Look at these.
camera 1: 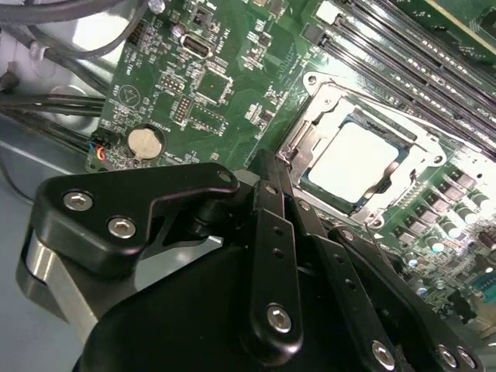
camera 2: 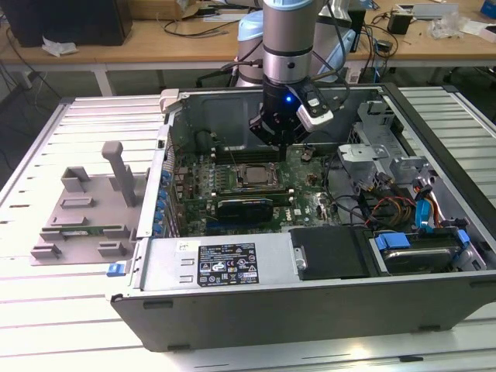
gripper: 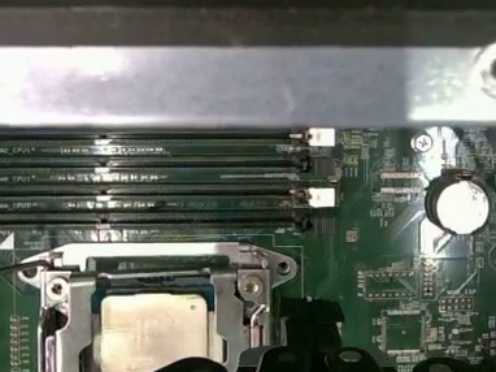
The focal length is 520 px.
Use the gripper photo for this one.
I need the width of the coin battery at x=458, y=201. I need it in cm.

approximately 2.4cm

